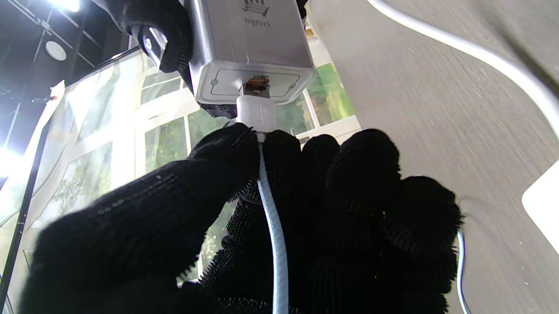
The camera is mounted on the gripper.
I'd like the distance from the camera to the spot at pixel (469, 180). -> Maybe 194 millimeters.
Depth estimate for the spot at pixel (547, 128), please. -> About 118 millimeters from the camera.
Which one is closer to the lens, the spot at pixel (272, 49) or the spot at pixel (462, 266), in this image? -> That would be the spot at pixel (272, 49).
Tell me which of the spot at pixel (546, 182) and the spot at pixel (41, 47) sits nearer to the lens. -> The spot at pixel (546, 182) is nearer the lens.
how far away is the spot at pixel (255, 240) from the camera in this shot -> Looks like 94 millimeters.
